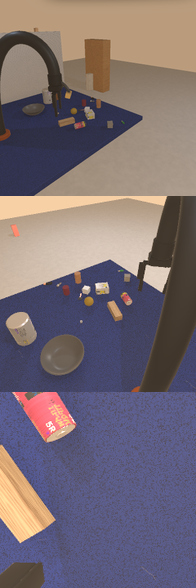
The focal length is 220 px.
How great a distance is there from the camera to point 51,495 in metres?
0.257

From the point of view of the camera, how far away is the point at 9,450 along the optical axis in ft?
0.843

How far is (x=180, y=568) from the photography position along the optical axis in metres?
0.238

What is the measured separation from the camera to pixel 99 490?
243 millimetres
